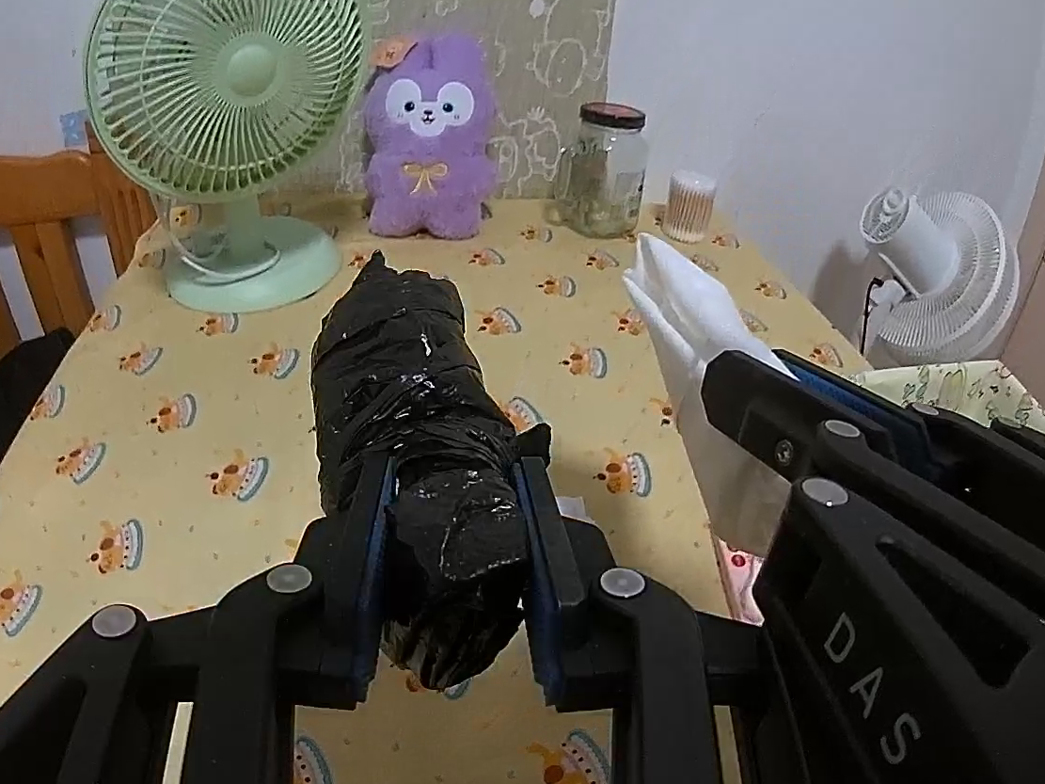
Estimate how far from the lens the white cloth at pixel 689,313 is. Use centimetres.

The depth is 14.9 cm.

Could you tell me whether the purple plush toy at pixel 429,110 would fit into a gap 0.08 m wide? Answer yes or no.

no

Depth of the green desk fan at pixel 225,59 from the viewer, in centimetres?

33.1 cm or so.

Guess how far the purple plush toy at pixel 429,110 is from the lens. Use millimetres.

It's about 562 mm away.

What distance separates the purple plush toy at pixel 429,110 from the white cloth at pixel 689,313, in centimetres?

I get 47.1 cm.

